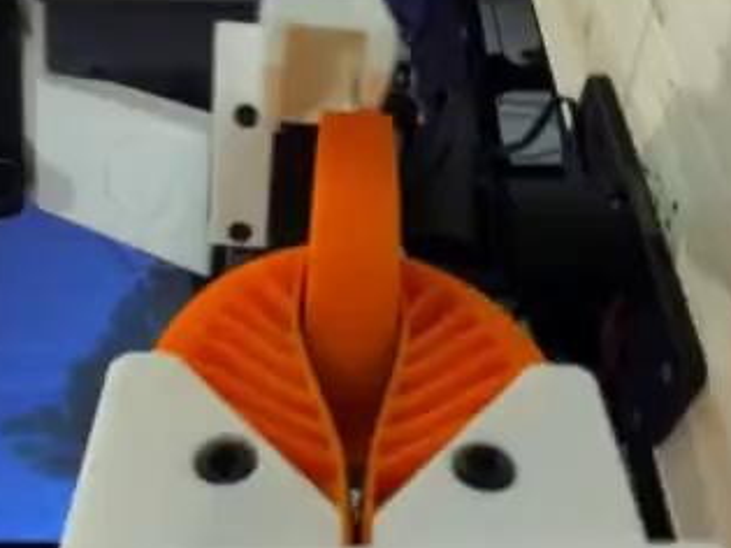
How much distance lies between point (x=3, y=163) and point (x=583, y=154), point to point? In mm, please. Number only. 305
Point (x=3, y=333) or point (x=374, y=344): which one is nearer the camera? point (x=374, y=344)
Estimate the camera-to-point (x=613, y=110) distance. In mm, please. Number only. 452
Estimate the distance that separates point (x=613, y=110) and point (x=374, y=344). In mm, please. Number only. 353
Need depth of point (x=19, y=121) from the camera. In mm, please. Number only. 314
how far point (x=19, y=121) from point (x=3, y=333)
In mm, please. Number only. 2036
